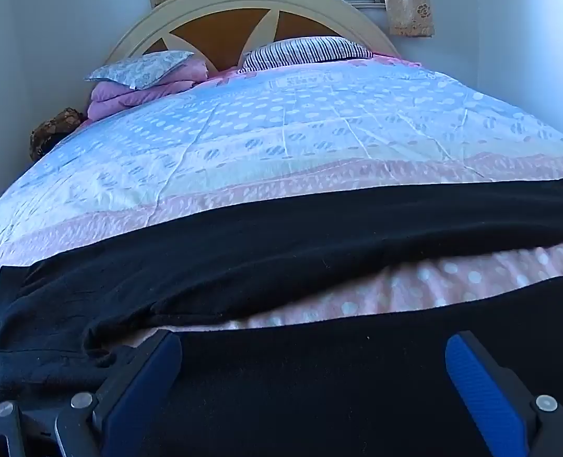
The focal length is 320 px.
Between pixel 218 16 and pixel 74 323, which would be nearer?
pixel 74 323

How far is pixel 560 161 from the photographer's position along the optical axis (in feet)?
1.123

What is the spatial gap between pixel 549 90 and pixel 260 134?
1.600 meters

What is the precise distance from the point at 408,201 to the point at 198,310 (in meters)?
0.217

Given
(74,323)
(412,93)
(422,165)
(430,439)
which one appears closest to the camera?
(430,439)

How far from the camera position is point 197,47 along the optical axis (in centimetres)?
155.3

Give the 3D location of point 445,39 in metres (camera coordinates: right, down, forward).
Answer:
(1.004, -1.217, 1.575)

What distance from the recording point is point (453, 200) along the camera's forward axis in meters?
0.279

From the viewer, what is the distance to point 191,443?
0.141m

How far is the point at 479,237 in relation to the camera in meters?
0.216

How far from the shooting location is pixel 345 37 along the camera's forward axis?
155.6 centimetres

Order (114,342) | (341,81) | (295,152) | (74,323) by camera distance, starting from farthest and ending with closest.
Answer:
(341,81) → (295,152) → (74,323) → (114,342)

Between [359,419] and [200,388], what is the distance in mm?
92

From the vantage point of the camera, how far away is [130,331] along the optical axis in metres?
0.213

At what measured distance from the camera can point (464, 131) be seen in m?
0.472

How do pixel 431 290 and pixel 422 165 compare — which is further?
pixel 422 165

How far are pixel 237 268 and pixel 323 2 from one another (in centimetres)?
178.7

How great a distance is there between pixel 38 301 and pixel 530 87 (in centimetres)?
208.6

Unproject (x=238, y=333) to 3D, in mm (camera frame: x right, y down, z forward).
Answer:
(-26, 62, 184)

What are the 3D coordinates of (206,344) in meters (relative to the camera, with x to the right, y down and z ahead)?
(-0.047, 0.070, 0.183)

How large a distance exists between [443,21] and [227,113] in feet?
5.550

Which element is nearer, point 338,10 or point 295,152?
point 295,152

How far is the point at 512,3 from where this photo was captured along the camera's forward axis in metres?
1.121
